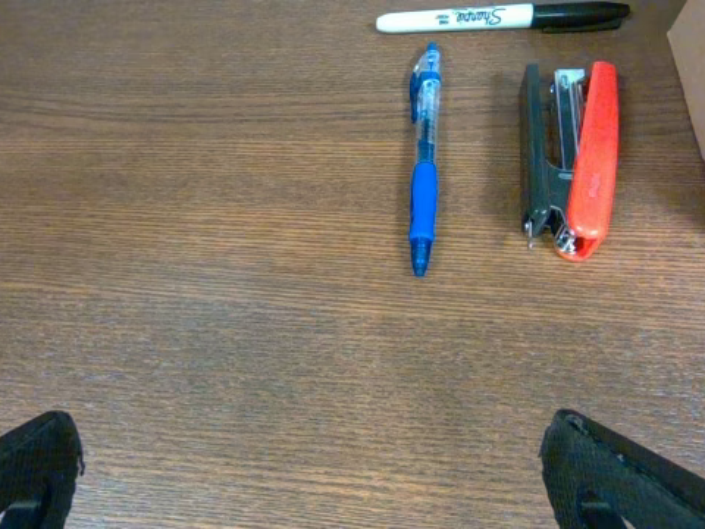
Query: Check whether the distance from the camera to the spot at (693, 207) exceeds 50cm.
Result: No
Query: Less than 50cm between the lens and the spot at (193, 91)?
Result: Yes
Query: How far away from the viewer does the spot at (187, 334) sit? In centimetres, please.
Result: 20.5cm
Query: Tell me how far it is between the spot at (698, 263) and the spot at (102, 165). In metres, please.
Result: 0.291m
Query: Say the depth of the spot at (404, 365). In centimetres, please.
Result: 19.4cm
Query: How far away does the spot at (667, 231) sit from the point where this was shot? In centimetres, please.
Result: 21.5cm
